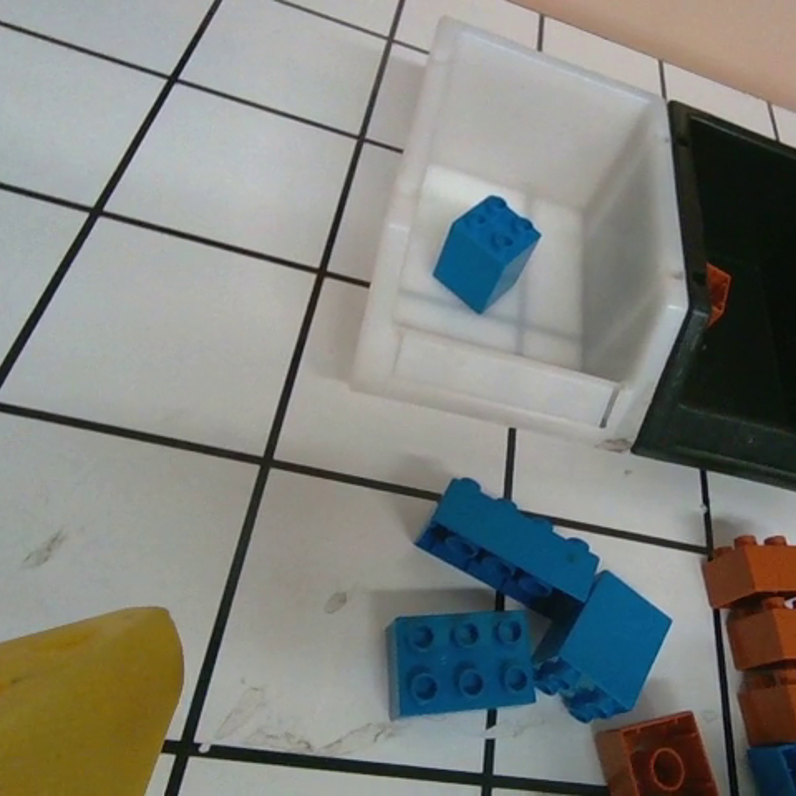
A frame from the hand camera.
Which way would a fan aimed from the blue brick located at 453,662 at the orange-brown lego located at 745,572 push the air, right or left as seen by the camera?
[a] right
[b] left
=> a
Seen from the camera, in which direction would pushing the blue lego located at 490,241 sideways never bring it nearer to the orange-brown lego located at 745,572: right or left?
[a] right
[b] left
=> b
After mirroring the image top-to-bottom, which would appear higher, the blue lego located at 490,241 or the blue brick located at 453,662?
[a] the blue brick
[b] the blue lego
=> a
